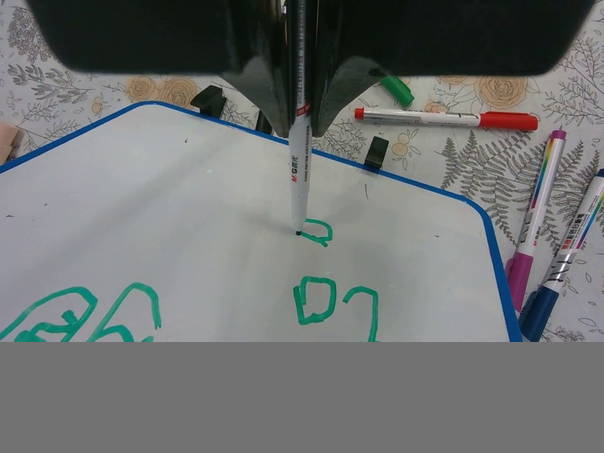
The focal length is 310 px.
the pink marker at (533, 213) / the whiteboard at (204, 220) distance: 0.240 m
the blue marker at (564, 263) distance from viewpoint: 0.226 m
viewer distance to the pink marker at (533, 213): 0.232 m
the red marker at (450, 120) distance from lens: 0.249 m
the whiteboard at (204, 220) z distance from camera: 0.182 m
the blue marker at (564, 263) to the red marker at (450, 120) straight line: 0.134 m
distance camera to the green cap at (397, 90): 0.260 m
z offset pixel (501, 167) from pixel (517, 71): 0.214 m
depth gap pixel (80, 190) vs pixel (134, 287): 0.036 m
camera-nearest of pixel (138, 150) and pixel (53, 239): pixel (53, 239)
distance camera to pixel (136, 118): 0.243 m
